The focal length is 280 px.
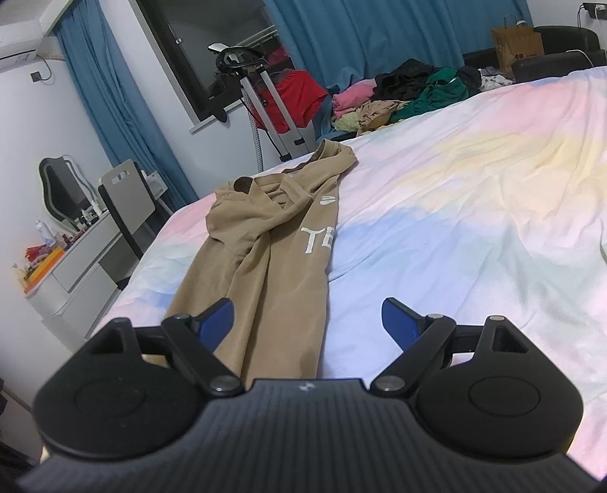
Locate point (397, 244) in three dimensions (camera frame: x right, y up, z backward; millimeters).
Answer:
(101, -9, -310)

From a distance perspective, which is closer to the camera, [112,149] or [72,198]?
[72,198]

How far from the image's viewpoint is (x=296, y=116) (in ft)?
4.202

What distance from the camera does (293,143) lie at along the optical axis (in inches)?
53.32

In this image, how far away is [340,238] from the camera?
0.367m

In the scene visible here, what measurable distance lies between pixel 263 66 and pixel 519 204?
124.2cm

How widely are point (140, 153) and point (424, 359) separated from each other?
213.2 centimetres

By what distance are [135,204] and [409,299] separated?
4.992 feet

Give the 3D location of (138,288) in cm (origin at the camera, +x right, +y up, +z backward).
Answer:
(-36.2, -11.0, -51.6)

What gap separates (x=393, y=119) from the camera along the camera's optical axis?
1.093 meters

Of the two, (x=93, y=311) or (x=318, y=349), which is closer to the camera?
(x=318, y=349)

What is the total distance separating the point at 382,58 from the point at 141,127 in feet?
5.337

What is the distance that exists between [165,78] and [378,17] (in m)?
1.393

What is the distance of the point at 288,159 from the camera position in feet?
3.988

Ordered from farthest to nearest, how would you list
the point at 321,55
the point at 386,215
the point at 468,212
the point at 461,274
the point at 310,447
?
1. the point at 321,55
2. the point at 386,215
3. the point at 468,212
4. the point at 461,274
5. the point at 310,447

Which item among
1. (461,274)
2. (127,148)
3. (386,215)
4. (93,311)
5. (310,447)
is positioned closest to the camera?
(310,447)

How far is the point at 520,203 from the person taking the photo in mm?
256

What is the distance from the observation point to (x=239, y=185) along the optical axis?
22.92 inches

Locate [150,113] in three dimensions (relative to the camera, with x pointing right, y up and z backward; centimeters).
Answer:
(-110.9, 86.0, -162.0)

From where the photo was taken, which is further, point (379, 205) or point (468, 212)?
point (379, 205)

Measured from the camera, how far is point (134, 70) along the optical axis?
144.5 centimetres

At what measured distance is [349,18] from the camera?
3.869 ft

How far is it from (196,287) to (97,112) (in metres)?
2.033
